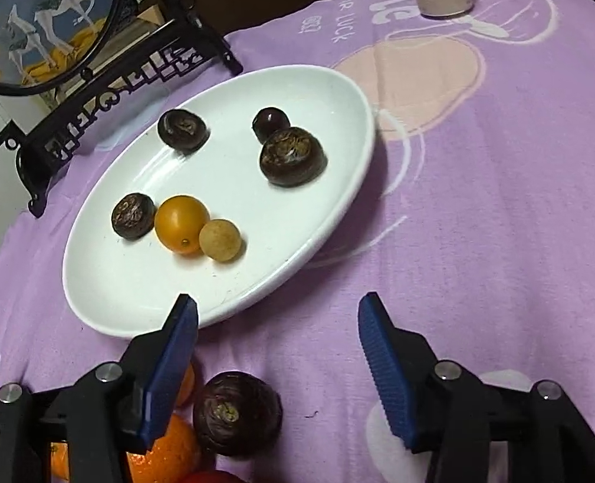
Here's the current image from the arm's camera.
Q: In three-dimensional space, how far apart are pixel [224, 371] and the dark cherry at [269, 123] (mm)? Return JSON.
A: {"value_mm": 169}
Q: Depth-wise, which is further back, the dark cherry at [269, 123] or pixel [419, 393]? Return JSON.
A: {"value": "dark cherry at [269, 123]"}
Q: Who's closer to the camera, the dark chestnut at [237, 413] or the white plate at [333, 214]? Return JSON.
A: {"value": "dark chestnut"}
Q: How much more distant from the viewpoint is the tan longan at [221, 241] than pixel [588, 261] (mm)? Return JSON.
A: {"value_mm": 78}
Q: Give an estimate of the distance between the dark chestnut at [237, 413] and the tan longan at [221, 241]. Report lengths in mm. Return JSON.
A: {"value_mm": 96}
